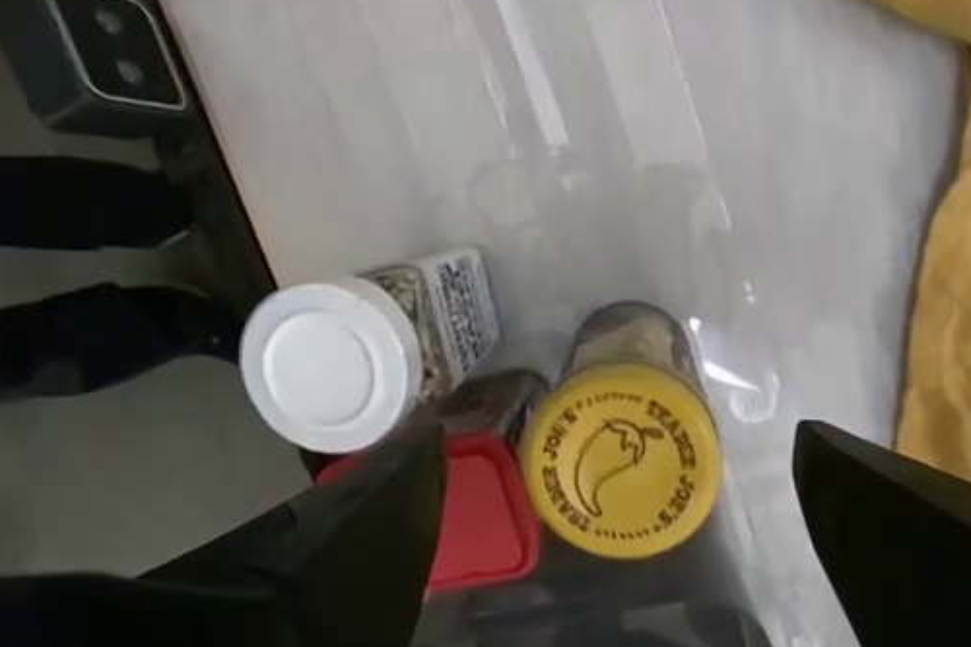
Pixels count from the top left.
Input: Toward which side of the frame must the white-lidded jar seen at (331, 362) be moved to get to the yellow-lidded jar seen at (618, 455)? Pick left or right.
[A] left
[B] right
Output: [B]
Input: In the camera frame, which vertical direction should the end effector take to move toward the yellow-lidded jar seen at (618, 455): up or down?
[A] down
[B] up
Output: [A]
